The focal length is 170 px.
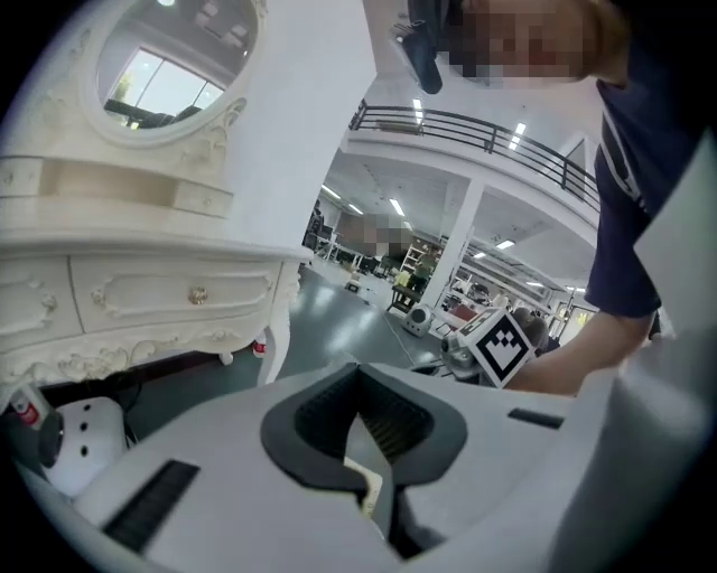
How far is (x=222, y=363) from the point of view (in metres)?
0.719

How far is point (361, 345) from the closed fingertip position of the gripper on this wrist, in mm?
1541

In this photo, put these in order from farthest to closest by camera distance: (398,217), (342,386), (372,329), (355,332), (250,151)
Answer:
(398,217) → (372,329) → (355,332) → (250,151) → (342,386)

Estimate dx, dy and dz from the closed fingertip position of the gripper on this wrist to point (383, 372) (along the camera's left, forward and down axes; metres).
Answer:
(-0.008, -0.016, 0.000)

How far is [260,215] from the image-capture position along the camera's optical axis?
0.652 m

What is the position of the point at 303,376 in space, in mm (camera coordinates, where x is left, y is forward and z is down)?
(31, 88, 54)

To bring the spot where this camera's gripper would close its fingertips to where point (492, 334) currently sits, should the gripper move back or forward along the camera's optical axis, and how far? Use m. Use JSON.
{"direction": "forward", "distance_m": 0.031}

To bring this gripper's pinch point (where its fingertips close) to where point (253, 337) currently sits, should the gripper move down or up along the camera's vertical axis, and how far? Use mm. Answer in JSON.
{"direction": "down", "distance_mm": 83}

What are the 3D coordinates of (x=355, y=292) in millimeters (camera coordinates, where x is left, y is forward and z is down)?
(19, 3678, 213)

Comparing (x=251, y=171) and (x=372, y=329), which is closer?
(x=251, y=171)

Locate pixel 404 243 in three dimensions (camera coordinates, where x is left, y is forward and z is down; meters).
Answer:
(-1.448, 4.892, -1.186)

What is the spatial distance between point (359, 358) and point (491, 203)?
3.259 meters

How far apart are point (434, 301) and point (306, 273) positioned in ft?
6.972

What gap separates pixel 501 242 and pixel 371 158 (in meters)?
3.381

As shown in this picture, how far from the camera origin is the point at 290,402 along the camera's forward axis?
65 millimetres

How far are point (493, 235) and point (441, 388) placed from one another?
15.325ft

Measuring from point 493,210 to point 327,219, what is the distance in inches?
181.43

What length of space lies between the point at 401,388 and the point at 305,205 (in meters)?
0.973

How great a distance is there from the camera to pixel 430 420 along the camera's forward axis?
54 mm

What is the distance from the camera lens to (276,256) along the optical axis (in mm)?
337

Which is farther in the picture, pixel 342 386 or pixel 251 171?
pixel 251 171

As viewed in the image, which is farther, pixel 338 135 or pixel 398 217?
pixel 398 217

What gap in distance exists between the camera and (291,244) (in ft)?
2.979

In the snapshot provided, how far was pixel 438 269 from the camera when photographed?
213.3 cm

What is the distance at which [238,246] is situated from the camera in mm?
243

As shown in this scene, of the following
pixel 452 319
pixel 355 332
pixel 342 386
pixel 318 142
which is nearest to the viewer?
pixel 342 386

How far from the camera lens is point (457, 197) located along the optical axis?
2.691 meters
